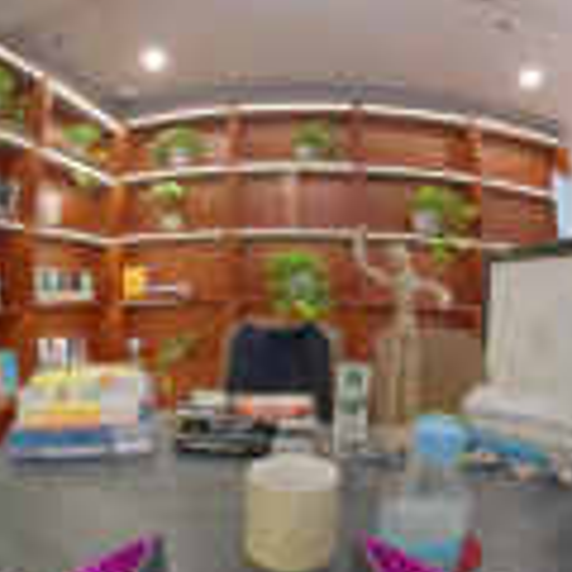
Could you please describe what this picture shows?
A dark grey table holds a pale cup, a bottle with a blue cap, stacks of books and a wooden mannequin, with chairs and wooden shelves of plants and books behind it.
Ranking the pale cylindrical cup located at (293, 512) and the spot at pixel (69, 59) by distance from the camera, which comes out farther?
The spot at pixel (69, 59).
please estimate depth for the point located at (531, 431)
Approx. 0.54m.
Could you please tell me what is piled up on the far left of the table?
A stack of books
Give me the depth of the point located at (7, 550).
Approx. 0.27m.
